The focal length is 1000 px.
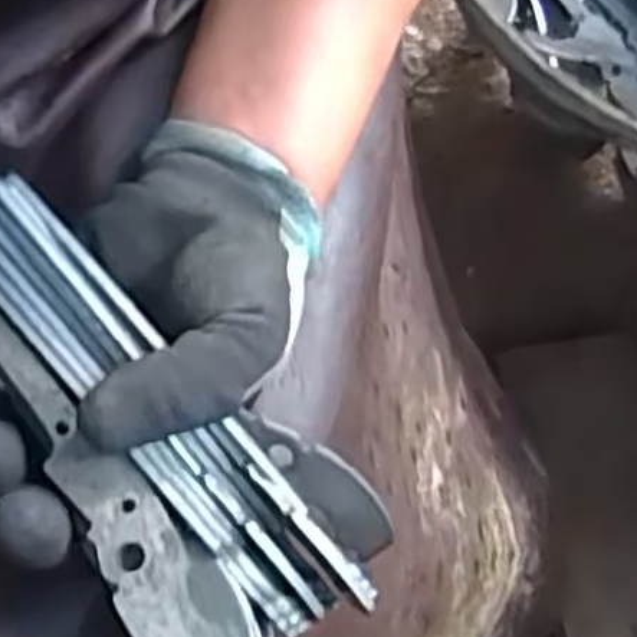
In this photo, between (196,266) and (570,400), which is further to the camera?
(570,400)

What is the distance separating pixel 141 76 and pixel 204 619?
19.7 centimetres

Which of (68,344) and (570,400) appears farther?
(570,400)

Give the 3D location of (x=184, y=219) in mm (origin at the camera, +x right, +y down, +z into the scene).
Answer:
(-43, -32, 318)

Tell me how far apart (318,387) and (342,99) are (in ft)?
0.342

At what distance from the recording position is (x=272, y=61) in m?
0.338

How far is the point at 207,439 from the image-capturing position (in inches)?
12.16

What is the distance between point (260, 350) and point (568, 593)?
563mm

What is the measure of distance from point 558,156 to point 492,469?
42.3 cm

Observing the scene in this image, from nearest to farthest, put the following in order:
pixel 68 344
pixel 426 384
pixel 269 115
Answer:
pixel 68 344 < pixel 269 115 < pixel 426 384

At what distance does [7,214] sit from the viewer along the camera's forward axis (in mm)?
307

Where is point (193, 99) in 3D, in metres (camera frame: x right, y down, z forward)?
(-0.044, -0.077, 0.345)

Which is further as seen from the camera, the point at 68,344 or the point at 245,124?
the point at 245,124

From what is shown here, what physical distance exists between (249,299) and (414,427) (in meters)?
0.204

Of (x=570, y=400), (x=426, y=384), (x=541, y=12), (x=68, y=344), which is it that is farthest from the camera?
(x=570, y=400)

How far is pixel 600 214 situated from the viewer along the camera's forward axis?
35.29 inches

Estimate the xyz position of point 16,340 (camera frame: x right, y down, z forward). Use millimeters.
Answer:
(-94, 7, 308)

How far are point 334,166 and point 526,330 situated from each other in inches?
20.82

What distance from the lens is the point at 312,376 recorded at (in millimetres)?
367

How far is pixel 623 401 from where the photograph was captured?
32.24 inches

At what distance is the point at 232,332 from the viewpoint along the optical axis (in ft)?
0.966

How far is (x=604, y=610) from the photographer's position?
76.7cm

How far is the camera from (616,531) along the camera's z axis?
77.2 centimetres
